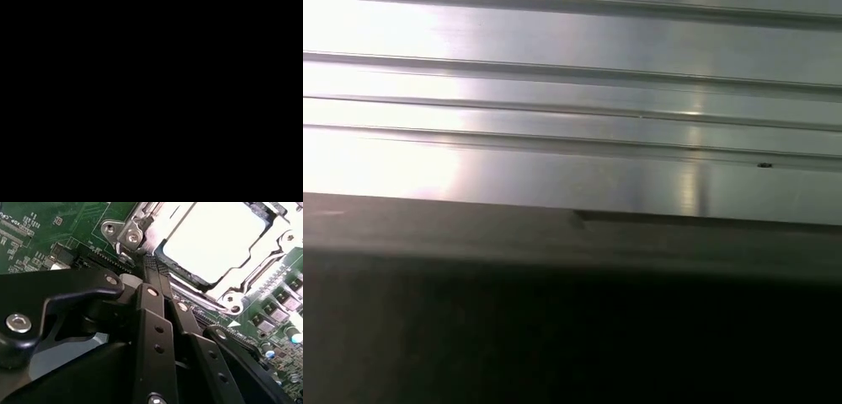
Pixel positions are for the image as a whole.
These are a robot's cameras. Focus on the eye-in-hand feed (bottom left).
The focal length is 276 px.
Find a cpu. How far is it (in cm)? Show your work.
Pixel: (211, 231)
Opposite edges: (189, 271), (242, 202)
Span in the image = √((242 − 189)² + (271 − 202)²) = 87 px
Actual span ≈ 4.4 cm
Depth = focal length × actual span / span in the image = 276 × 4.4 / 87 = 14.0 cm
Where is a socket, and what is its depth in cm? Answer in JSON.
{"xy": [136, 223], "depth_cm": 14.2}
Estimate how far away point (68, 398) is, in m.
0.064
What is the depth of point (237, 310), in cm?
17.6
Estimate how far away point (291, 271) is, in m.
0.161
